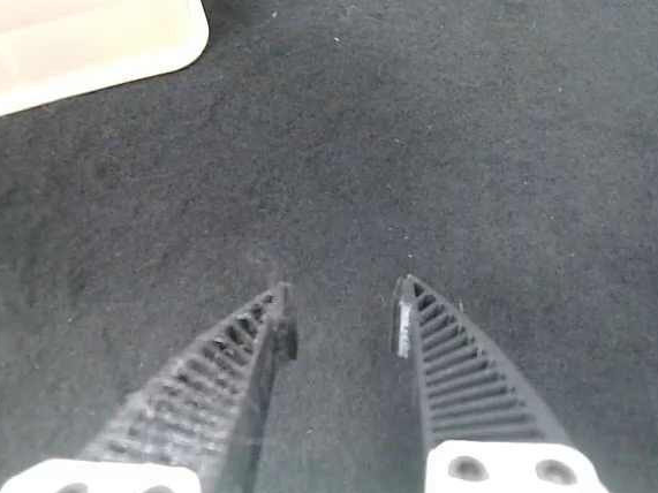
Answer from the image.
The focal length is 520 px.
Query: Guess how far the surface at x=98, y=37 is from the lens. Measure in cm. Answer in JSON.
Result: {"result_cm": 19.2}
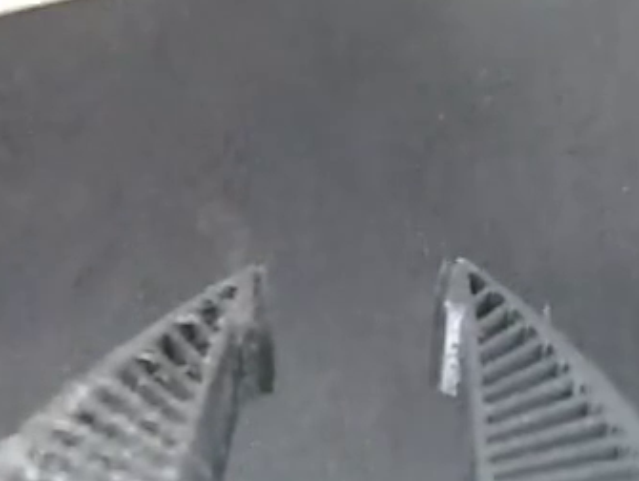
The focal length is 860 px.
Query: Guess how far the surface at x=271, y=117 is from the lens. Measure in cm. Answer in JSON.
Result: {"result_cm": 21.7}
